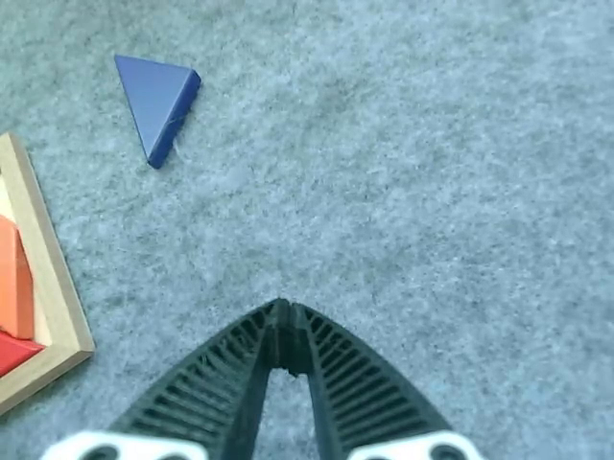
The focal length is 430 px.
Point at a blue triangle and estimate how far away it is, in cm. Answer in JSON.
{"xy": [158, 96], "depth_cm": 19.2}
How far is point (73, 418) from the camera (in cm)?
16.3
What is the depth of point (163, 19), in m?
0.220
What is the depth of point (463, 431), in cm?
13.3
